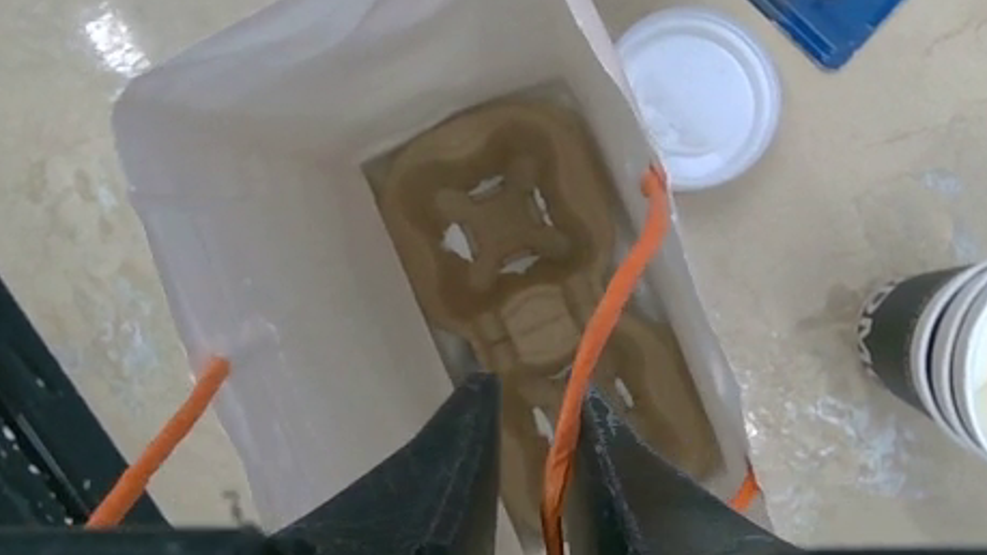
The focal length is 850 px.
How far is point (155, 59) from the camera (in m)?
0.452
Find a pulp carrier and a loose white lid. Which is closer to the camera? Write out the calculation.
Pulp carrier: pixel (532, 265), depth ≈ 38.9 cm
Loose white lid: pixel (697, 91), depth ≈ 43.8 cm
Compare the depths: 38.9 < 43.8
Closer: pulp carrier
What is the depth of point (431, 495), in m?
0.089
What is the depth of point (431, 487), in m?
0.092
